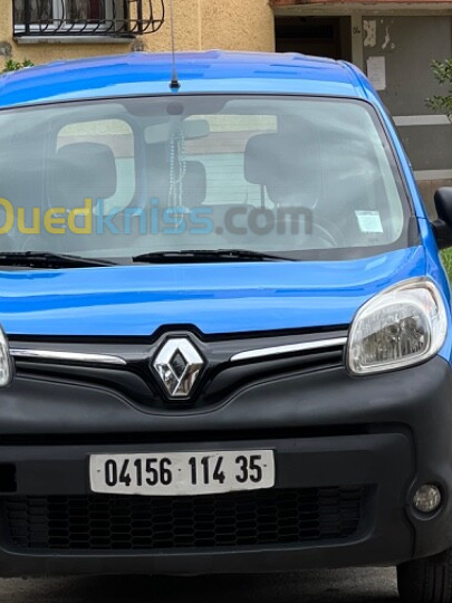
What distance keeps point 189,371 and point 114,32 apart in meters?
13.6

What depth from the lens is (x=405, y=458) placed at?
227 inches

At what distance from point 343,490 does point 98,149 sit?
156cm

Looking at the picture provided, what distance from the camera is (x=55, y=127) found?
22.5ft

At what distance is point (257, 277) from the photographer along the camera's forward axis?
6022 mm

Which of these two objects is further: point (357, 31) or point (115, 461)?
point (357, 31)

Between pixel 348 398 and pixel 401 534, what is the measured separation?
434 millimetres

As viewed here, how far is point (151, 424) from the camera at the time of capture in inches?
222

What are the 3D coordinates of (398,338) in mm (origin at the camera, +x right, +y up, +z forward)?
(493, -106, 5892)

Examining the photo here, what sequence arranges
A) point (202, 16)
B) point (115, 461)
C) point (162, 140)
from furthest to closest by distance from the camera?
point (202, 16) → point (162, 140) → point (115, 461)

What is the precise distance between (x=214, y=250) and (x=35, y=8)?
12705 mm

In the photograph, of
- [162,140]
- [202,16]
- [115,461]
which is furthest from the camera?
[202,16]

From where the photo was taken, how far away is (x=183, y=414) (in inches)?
223

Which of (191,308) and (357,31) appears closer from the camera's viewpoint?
(191,308)

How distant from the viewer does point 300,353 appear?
5738mm

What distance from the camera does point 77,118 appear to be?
22.5 feet

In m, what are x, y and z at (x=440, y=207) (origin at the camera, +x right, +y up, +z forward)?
(0.71, 0.31, 6.82)

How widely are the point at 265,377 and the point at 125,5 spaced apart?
13.8 meters

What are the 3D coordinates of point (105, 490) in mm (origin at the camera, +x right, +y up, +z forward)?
(-331, -519, 5654)

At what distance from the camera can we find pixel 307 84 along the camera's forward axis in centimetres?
701

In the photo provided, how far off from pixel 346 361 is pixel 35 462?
0.91 meters

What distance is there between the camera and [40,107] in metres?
6.93
